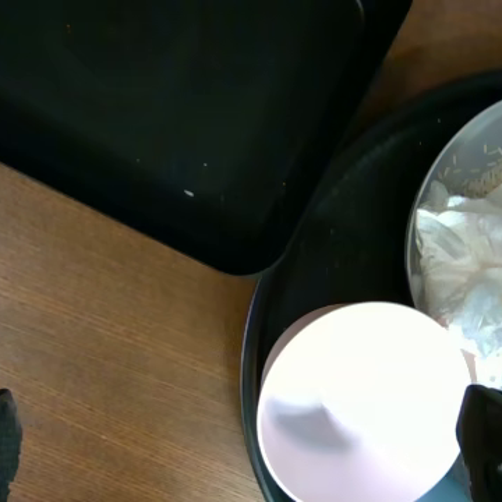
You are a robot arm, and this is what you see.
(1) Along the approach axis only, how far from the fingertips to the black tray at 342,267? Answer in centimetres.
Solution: 17.4 centimetres
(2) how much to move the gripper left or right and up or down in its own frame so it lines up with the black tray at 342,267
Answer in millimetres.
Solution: 62 millimetres to the right / 58 millimetres down
